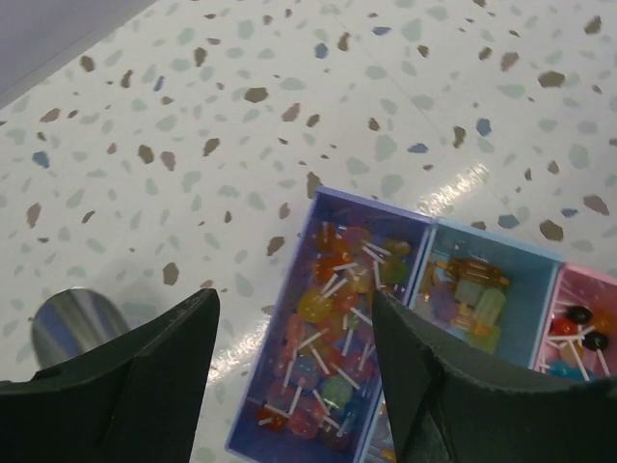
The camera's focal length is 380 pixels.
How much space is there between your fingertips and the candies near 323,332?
13.4 cm.

